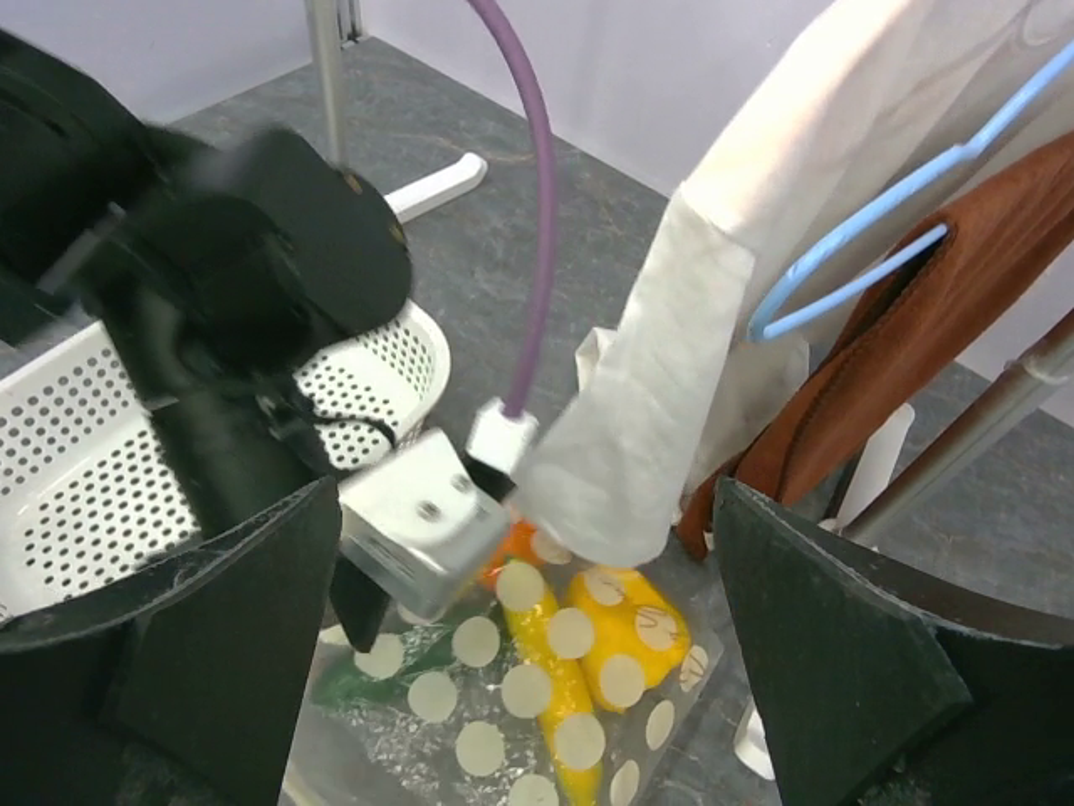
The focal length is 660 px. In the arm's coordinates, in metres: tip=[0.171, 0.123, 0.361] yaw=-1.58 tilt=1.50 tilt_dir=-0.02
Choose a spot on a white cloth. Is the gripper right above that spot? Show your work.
White cloth: pixel (885, 83)
Where the gripper would land: (477, 747)
Error right in the image: about 0.113 m
Error up in the image: about 0.135 m
Image right, in the arm's axes = (cos(yaw), sin(yaw)) = (cos(-1.58), sin(-1.58)) = (-0.009, -1.000)
Image up, in the arm's axes = (-sin(yaw), cos(yaw)) = (1.000, -0.009)
Move = error right * image right + error up * image up = 0.113 * (-0.009, -1.000) + 0.135 * (1.000, -0.009) = (0.134, -0.114) m
New position = tip + move = (0.171, 0.123) + (0.134, -0.114) = (0.305, 0.009) m
Length of the move = sqrt(0.134^2 + (-0.114)^2) = 0.176 m
Lined up (within 0.02 m)? 0.176 >= 0.02, so no
